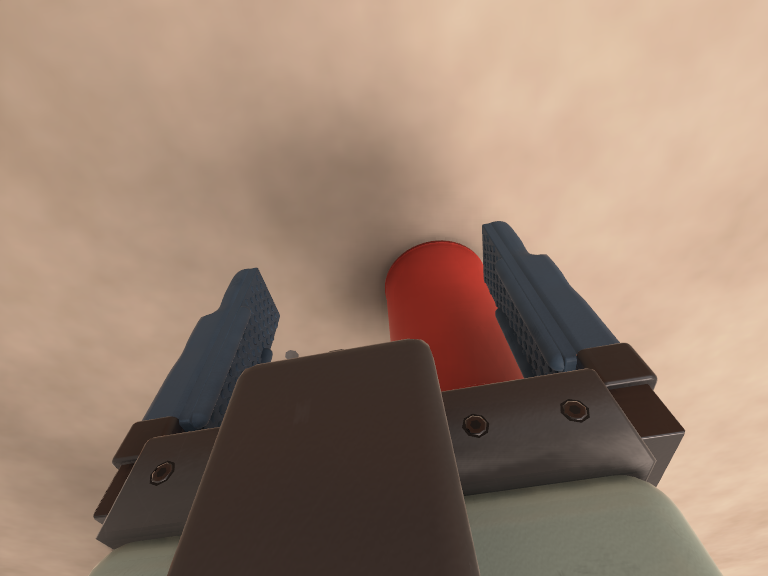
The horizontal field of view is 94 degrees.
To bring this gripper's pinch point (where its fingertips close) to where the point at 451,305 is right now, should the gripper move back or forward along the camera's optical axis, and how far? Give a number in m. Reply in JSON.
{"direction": "forward", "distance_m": 0.023}

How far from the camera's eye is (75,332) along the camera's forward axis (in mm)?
266

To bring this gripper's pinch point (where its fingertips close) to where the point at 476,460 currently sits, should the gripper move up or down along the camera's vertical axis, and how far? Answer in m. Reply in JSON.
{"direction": "down", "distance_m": 0.036}

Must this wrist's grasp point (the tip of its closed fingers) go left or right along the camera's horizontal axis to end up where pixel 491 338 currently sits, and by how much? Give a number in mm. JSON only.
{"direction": "right", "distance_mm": 53}

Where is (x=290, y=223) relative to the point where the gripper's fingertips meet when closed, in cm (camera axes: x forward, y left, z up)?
(6.5, 5.4, 3.3)

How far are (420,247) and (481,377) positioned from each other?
0.11m

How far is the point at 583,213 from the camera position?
229 millimetres

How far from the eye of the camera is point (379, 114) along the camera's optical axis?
189 millimetres

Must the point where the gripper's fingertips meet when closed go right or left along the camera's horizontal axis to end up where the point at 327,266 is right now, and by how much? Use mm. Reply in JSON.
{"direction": "left", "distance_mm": 34}

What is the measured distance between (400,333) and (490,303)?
1.96 inches

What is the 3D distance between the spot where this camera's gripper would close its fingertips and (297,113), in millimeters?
98

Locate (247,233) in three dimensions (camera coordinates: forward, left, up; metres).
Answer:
(0.226, 0.086, 0.034)

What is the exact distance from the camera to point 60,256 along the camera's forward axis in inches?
9.01

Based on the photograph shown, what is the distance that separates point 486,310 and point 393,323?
0.175 ft

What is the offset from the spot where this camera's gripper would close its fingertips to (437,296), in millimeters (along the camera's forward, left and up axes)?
(31, -33, -11)

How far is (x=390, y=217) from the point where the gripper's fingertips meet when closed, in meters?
0.08

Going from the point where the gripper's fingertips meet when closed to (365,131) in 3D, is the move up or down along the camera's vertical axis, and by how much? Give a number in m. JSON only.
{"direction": "up", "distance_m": 0.078}

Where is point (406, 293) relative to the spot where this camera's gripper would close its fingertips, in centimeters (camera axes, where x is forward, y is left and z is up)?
(4.9, -1.7, -1.0)

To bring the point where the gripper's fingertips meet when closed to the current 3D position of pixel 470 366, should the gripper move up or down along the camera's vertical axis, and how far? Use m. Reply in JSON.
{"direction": "down", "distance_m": 0.039}

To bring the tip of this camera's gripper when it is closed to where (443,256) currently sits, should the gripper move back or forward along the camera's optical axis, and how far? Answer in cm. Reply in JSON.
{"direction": "forward", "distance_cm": 6.1}
